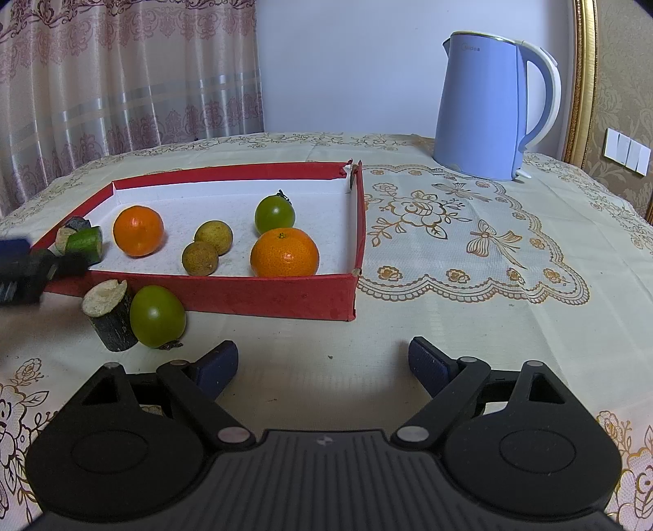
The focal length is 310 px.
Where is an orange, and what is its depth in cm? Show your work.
Pixel: (282, 251)
Opposite edges: (250, 252), (318, 251)
Apparent size = sqrt((318 - 250)^2 + (252 - 251)^2) = 68 px
Real size ≈ 4.2 cm
Depth = focal length * real size / apparent size = 310 * 4.2 / 68 = 19.1 cm
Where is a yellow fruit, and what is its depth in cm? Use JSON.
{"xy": [216, 233], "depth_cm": 21.9}
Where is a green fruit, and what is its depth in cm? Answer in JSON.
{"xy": [157, 316], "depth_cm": 14.6}
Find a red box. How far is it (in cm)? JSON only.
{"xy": [187, 194], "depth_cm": 32.6}
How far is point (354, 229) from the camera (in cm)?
23.3
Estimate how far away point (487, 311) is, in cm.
18.0
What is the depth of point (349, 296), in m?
0.17
